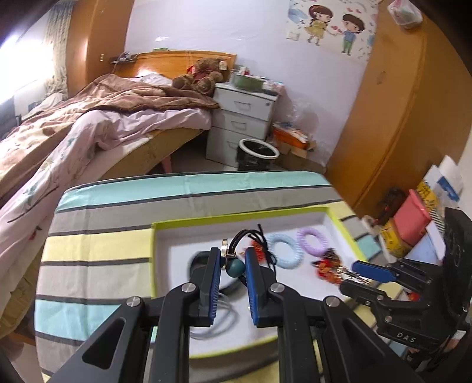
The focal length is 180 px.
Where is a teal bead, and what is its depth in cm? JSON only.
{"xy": [235, 267], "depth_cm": 12.1}
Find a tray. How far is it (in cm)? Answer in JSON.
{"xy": [179, 239], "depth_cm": 22.6}
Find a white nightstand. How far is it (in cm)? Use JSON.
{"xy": [244, 115], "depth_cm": 105.5}
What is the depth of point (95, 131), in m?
0.417
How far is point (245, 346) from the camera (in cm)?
12.1
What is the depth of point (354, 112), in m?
1.059
